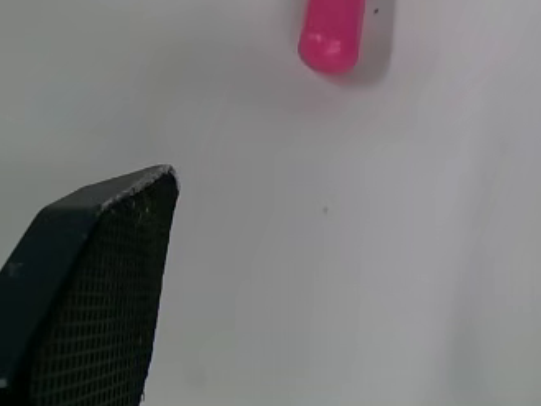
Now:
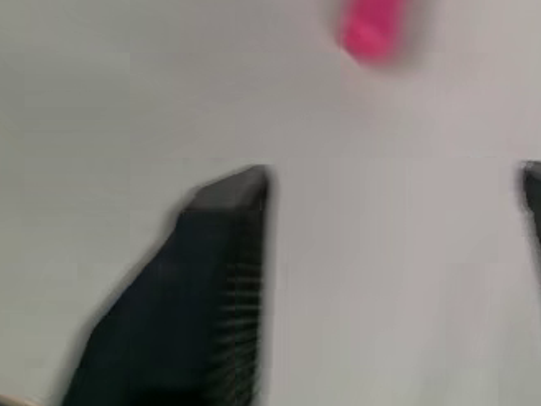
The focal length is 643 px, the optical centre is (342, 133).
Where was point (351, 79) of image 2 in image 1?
[312, 95]
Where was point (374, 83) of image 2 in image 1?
[337, 96]
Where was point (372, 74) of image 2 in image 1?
[334, 88]
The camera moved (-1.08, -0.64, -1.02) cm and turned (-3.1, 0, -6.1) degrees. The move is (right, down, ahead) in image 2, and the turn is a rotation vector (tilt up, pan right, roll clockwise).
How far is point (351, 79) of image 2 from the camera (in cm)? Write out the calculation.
Match in image 1: (312, 95)
Lens distortion: small
Corrected for the turn = (312, 95) rotated by (3.1, 0, 6.1) degrees = (318, 57)
Parallax in x = 318 - 351 = -33 px
Pixels from centre = 318 - 342 = -24 px
Depth = (focal length · move right - pixels from centre · move ahead) / parallax = (643 · (-1.08) - (-24) · (-1.02)) / (-33) = (-694.44 - 24.48) / (-33) = -718.92 / (-33) = 21.8 cm
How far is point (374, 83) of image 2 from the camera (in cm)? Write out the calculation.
Match in image 1: (337, 96)
Lens distortion: small
Corrected for the turn = (337, 96) rotated by (3.1, 0, 6.1) degrees = (343, 61)
Parallax in x = 343 - 374 = -31 px
Pixels from centre = 343 - 342 = 1 px
Depth = (focal length · move right - pixels from centre · move ahead) / parallax = (643 · (-1.08) - 1 · (-1.02)) / (-31) = (-694.44 - (-1.02)) / (-31) = -693.42 / (-31) = 22.4 cm
